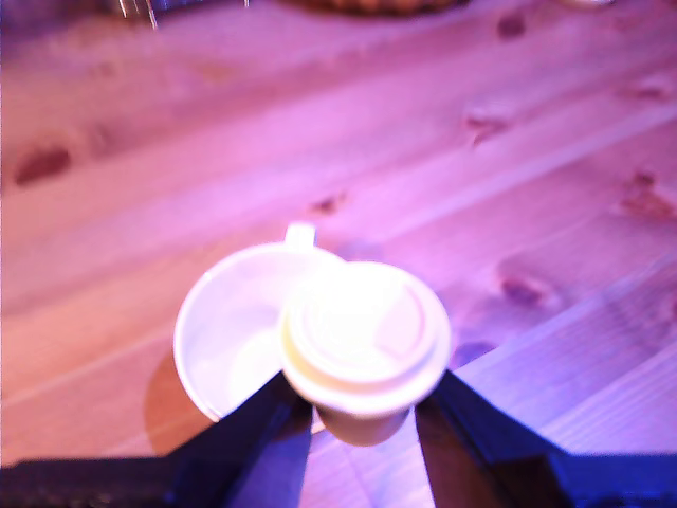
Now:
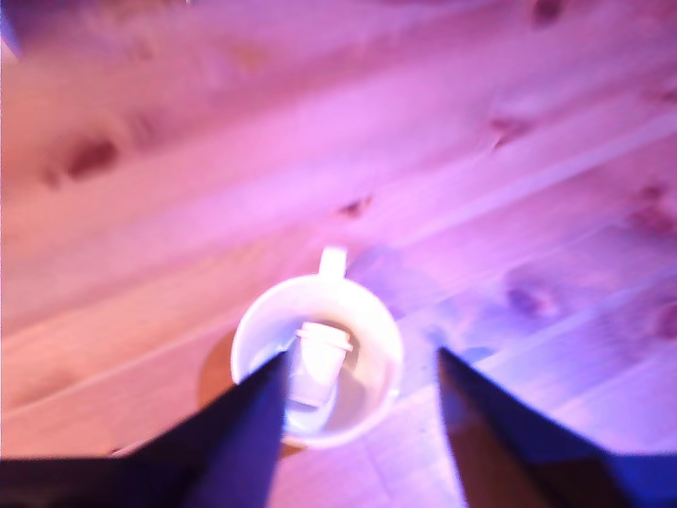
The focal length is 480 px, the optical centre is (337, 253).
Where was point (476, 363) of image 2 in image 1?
[474, 361]
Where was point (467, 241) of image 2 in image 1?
[452, 234]
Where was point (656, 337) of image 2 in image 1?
[673, 323]
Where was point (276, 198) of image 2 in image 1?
[243, 198]
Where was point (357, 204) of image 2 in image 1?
[330, 201]
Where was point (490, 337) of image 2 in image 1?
[487, 331]
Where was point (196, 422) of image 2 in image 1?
on the gripper
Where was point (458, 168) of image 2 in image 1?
[436, 165]
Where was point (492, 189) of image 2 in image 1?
[474, 183]
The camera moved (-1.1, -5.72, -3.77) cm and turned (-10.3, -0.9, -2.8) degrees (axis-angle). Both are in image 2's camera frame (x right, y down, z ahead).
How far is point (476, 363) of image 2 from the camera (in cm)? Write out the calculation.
In image 1: (474, 361)
Lens distortion: small
Without the rotation = (474, 361) rotated by (10.3, 0.9, 2.8) degrees = (475, 280)
Parallax in y = 280 - 363 = -83 px
Pixels from centre = 280 - 253 = 27 px
Depth = (focal length × move down - pixels from centre × move ahead) / parallax = (480 × (-5.72) - 27 × (-3.77)) / (-83) = (-2745.6 - (-101.79)) / (-83) = -2643.81 / (-83) = 31.9 cm
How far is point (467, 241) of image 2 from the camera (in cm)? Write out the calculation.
In image 1: (452, 234)
Lens distortion: small
Without the rotation = (452, 234) rotated by (10.3, 0.9, 2.8) degrees = (466, 152)
Parallax in y = 152 - 241 = -89 px
Pixels from centre = 152 - 253 = -101 px
Depth = (focal length × move down - pixels from centre × move ahead) / parallax = (480 × (-5.72) - (-101) × (-3.77)) / (-89) = (-2745.6 - 380.77) / (-89) = -3126.37 / (-89) = 35.1 cm
